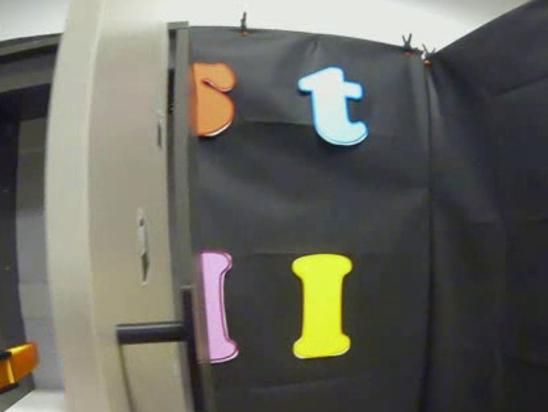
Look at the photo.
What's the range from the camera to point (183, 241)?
Approx. 0.470 meters.

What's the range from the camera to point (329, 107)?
Approx. 1.270 meters.

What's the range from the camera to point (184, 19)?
Approx. 1.229 meters.

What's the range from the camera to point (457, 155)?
Approx. 1.165 meters.

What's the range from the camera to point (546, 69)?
Approx. 0.790 meters.

